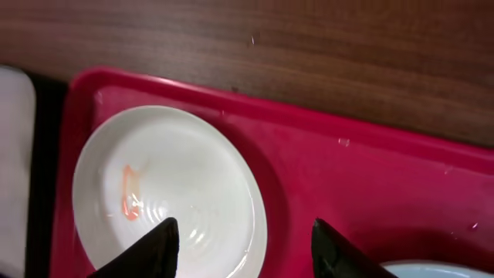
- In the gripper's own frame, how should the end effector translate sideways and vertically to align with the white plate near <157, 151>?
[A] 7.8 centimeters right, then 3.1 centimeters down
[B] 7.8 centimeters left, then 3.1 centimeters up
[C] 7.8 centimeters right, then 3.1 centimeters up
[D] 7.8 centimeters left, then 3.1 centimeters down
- D
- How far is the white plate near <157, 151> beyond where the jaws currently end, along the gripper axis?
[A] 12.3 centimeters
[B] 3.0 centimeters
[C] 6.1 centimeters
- A
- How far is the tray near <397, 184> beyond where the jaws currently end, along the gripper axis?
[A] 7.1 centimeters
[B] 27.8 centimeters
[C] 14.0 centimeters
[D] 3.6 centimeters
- A
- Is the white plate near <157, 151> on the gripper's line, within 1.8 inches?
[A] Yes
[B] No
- B
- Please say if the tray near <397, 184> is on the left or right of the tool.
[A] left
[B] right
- B
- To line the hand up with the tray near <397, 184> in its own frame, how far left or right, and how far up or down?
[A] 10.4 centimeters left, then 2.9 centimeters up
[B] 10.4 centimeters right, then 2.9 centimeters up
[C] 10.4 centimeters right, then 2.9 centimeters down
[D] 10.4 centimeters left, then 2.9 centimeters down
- C
